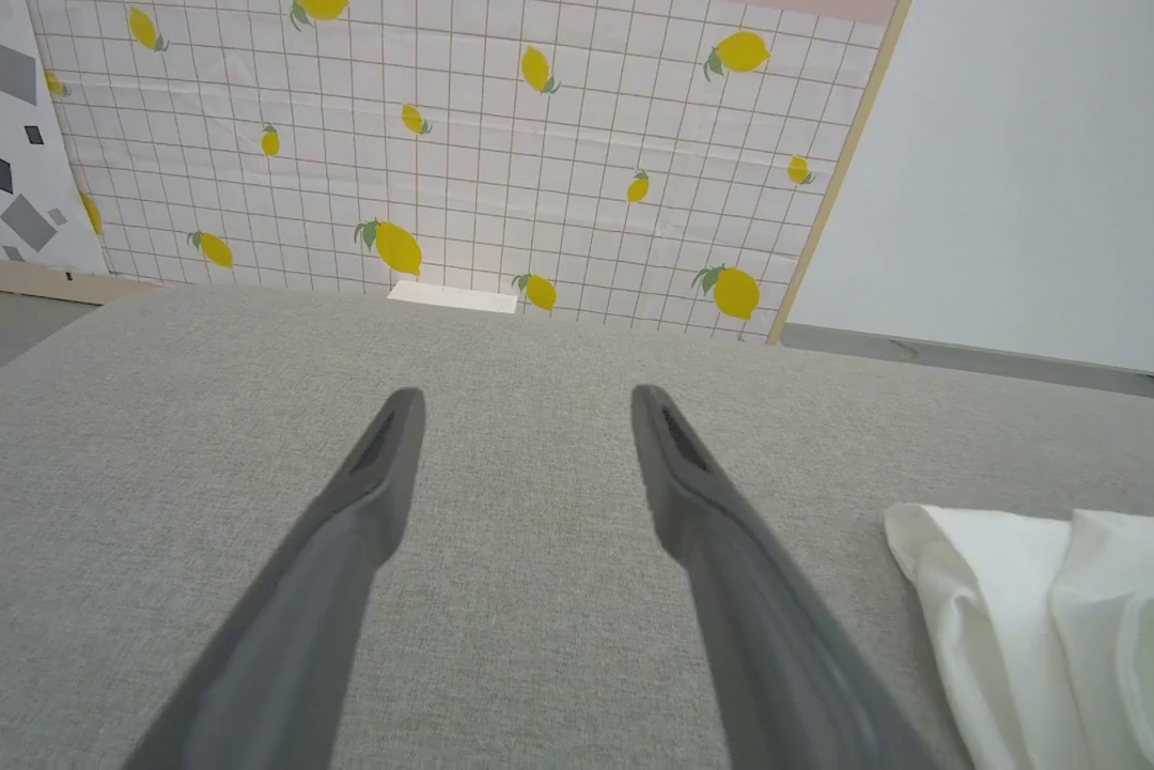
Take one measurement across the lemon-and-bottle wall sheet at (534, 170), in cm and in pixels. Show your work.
Physical size ≈ 125.9 cm
Edges: (73, 170), (831, 170)
Apparent size = 831 - 73 = 758 px
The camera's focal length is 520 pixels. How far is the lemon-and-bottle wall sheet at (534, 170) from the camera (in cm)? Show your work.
Distance from the camera = focal length × physical size / apparent size = 520 × 125.9 / 758 = 86.4 cm
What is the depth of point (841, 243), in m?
1.01
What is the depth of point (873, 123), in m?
0.89
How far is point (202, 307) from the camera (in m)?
0.40
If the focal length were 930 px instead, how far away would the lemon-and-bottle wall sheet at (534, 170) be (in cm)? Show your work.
Distance from the camera = focal length × physical size / apparent size = 930 × 125.9 / 758 = 154.5 cm
